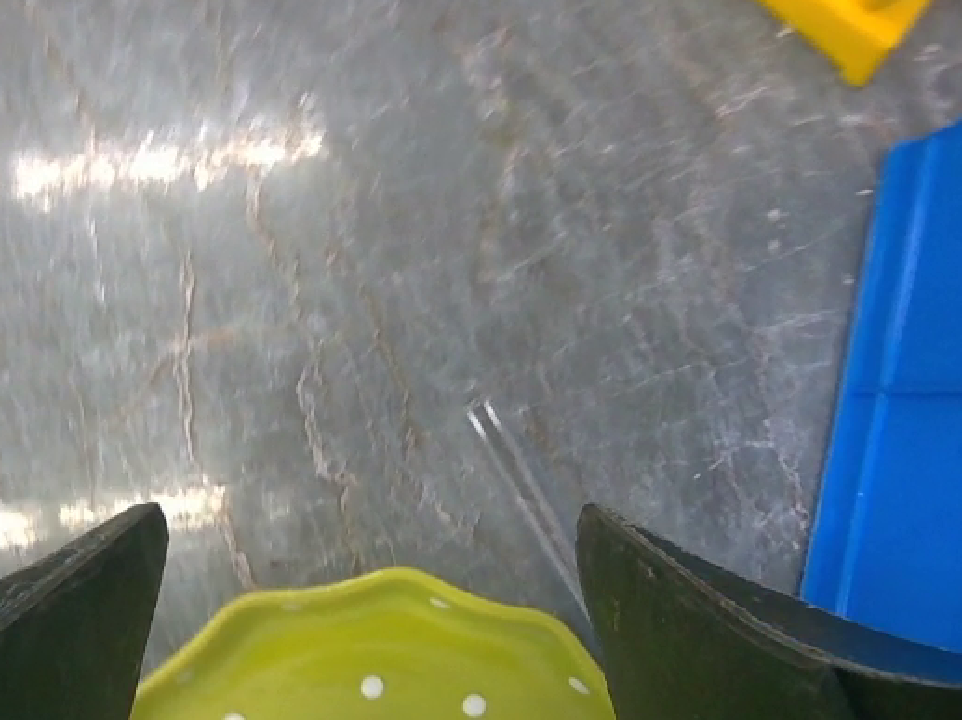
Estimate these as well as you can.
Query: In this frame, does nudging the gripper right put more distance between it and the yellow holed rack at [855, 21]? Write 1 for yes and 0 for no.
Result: 0
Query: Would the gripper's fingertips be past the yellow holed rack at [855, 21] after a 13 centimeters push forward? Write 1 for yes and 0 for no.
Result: 0
